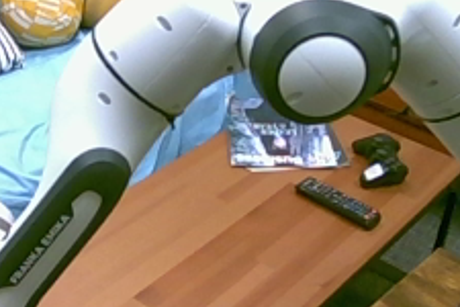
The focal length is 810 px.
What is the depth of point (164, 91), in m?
0.712
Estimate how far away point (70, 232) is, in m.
0.726
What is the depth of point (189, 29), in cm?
68.8
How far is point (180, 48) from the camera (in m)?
0.693
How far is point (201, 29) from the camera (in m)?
0.690
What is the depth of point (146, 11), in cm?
69.4
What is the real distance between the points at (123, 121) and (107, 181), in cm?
5.4
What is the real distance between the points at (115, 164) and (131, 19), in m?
0.126
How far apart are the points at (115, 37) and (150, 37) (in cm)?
3.3
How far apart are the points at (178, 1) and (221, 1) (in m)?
0.037
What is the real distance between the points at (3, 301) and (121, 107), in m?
0.206
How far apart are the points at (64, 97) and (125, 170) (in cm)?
8.7
